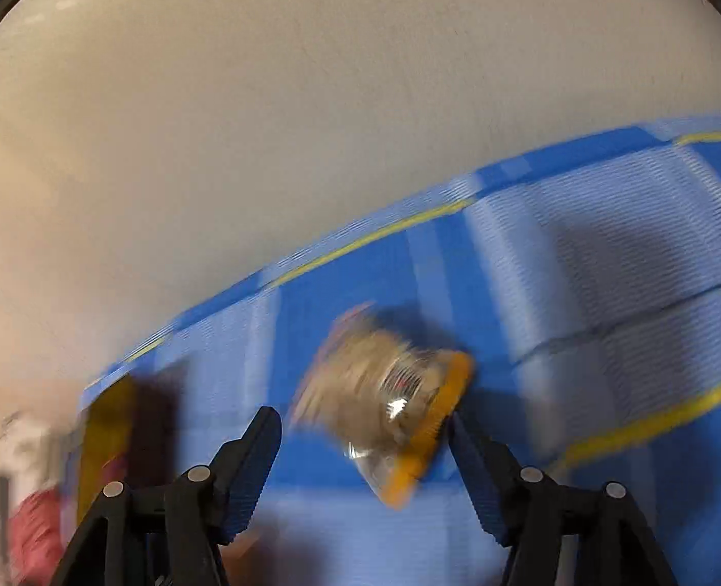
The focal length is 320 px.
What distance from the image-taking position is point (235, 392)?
8.12 inches

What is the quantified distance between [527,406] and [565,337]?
0.035 m

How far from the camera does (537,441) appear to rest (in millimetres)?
98

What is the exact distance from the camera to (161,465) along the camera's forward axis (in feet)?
0.685

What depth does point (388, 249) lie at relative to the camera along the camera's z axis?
19.9 cm

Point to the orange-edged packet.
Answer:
(384, 399)

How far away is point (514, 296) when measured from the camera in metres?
0.137

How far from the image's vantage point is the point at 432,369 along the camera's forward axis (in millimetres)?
118

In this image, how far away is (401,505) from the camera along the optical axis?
4.38 inches

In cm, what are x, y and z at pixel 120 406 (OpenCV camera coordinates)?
(-28.4, 12.5, 27.1)

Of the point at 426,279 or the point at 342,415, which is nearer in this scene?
the point at 342,415

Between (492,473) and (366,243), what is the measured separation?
169 mm

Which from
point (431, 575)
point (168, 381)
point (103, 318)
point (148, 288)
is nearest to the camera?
point (431, 575)

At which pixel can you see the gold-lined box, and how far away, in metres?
(108, 429), 0.322 metres

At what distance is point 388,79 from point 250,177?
0.135 m

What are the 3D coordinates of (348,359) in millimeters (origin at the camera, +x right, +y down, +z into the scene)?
(-5, 29, 136)

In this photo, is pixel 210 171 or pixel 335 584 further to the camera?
pixel 210 171

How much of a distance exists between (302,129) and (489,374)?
207mm

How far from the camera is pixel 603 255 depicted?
121 millimetres
